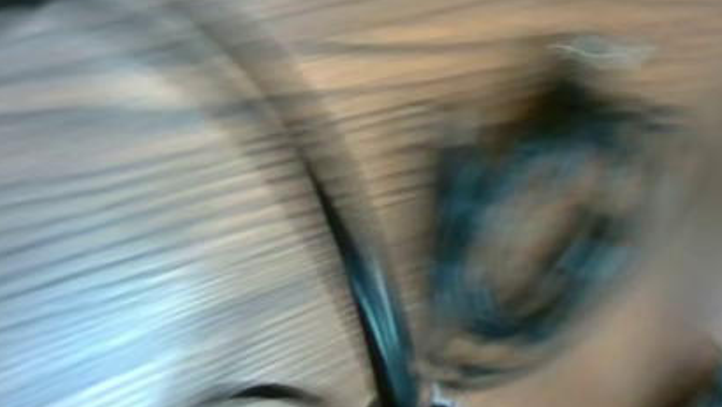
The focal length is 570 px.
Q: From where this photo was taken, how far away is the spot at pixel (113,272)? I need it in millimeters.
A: Approximately 148 millimeters.
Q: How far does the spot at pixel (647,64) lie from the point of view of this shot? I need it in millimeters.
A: 222 millimeters, roughly.
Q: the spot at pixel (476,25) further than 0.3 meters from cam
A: No
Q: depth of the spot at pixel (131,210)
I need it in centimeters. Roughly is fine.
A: Its depth is about 14 centimeters.
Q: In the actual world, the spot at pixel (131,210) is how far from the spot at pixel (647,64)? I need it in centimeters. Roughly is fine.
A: The distance is about 20 centimeters.
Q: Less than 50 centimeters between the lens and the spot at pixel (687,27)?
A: Yes
